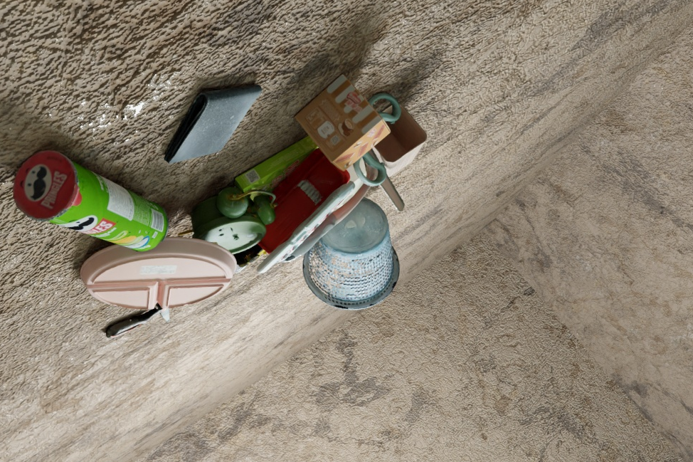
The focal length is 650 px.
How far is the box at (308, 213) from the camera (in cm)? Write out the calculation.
Edges: (257, 272), (353, 182)
Physical size parallel to the image plane ≈ 20.8 cm
Size in pixels = sqrt((353 - 257)^2 + (272 - 182)^2) = 132 px
Depth = focal length * physical size / size in pixels = 650 * 20.8 / 132 = 102.4 cm
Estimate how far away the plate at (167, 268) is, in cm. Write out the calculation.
Edges: (84, 284), (236, 263)
Physical size parallel to the image plane ≈ 22.7 cm
Size in pixels = sqrt((236 - 84)^2 + (284 - 263)^2) = 153 px
Depth = focal length * physical size / size in pixels = 650 * 22.7 / 153 = 96.4 cm
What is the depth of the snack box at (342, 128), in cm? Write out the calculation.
Edges: (318, 93), (368, 151)
Physical size parallel to the image plane ≈ 11.2 cm
Size in pixels = sqrt((368 - 318)^2 + (151 - 93)^2) = 77 px
Depth = focal length * physical size / size in pixels = 650 * 11.2 / 77 = 94.5 cm
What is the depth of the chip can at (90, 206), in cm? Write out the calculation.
Edges: (17, 171), (158, 243)
Physical size parallel to the image plane ≈ 18.3 cm
Size in pixels = sqrt((158 - 17)^2 + (243 - 171)^2) = 158 px
Depth = focal length * physical size / size in pixels = 650 * 18.3 / 158 = 75.3 cm
